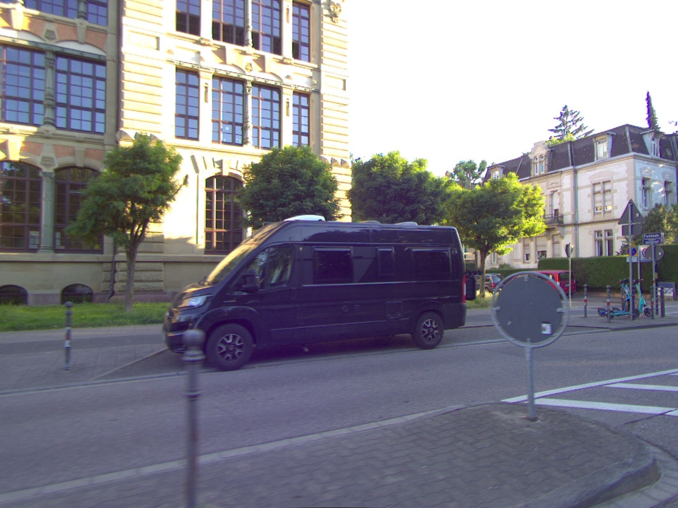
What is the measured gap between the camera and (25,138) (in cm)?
1656

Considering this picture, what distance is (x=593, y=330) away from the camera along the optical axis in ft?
34.1

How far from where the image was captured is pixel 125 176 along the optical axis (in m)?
12.0

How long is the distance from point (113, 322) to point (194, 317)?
21.4 ft

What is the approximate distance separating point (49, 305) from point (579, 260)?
1223 inches

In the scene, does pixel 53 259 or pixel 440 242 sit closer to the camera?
pixel 440 242

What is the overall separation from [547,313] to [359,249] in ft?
14.4

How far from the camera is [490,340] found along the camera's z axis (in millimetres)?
9042

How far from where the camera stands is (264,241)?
710cm

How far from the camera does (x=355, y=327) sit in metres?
7.79

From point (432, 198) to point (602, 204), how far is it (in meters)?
26.5

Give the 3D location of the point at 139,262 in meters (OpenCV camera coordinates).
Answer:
(-8.22, 0.32, 17.13)

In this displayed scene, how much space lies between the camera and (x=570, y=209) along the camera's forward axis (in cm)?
3684

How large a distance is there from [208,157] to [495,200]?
12753 mm

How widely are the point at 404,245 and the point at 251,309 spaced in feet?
10.9

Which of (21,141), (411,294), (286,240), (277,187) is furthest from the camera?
(21,141)

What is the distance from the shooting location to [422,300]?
850cm

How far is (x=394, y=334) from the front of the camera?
978cm

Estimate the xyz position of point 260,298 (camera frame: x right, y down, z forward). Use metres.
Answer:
(-1.32, 0.72, 6.96)

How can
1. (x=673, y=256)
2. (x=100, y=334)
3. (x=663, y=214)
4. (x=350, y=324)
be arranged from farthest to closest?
(x=663, y=214), (x=673, y=256), (x=100, y=334), (x=350, y=324)

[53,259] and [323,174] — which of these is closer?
[323,174]

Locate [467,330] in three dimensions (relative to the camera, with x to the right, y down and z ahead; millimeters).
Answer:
(3157, 1821, 10268)
